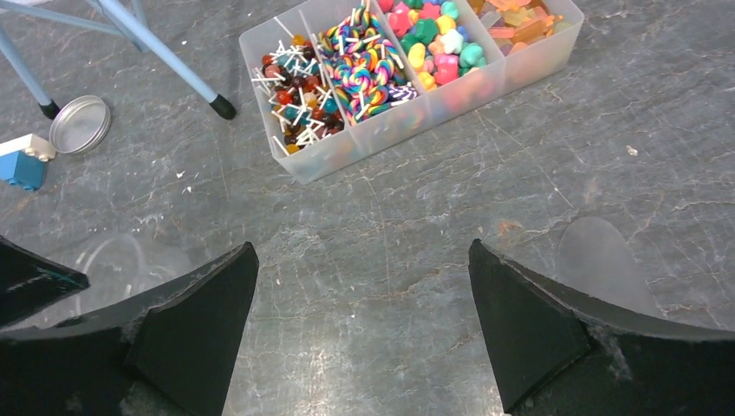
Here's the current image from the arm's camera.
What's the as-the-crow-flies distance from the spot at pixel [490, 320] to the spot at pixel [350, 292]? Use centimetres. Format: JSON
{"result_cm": 22.0}
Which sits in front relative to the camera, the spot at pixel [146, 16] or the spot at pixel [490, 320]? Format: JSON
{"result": "spot at pixel [490, 320]"}
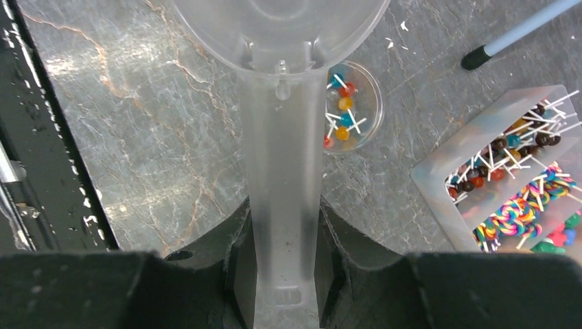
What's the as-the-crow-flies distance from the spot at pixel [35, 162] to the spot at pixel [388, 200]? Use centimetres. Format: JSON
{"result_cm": 36.1}
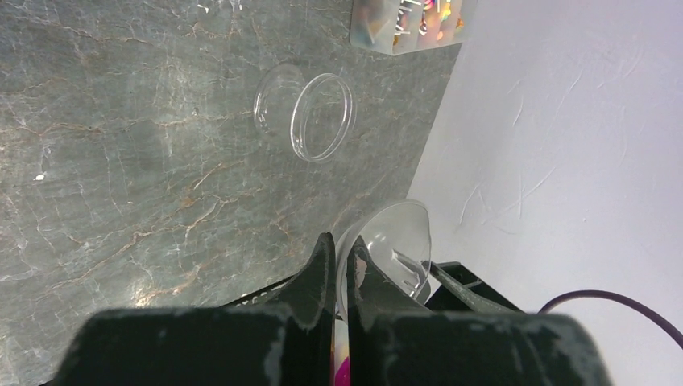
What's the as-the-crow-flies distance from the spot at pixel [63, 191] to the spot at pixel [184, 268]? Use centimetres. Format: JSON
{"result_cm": 13.2}
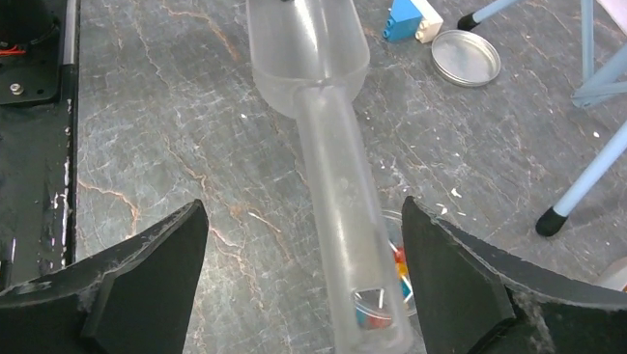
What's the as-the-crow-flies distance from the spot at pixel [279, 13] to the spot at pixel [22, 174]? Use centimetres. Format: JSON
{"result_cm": 28.9}
